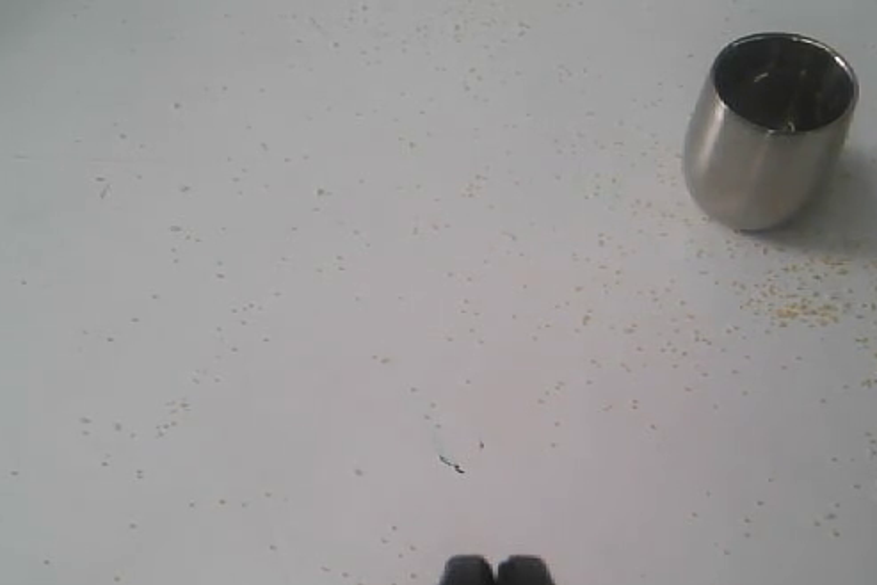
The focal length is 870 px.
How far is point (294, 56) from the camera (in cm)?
53.6
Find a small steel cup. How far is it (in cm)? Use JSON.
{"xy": [774, 111], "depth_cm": 44.9}
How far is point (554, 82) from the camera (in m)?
0.518
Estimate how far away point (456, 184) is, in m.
0.483
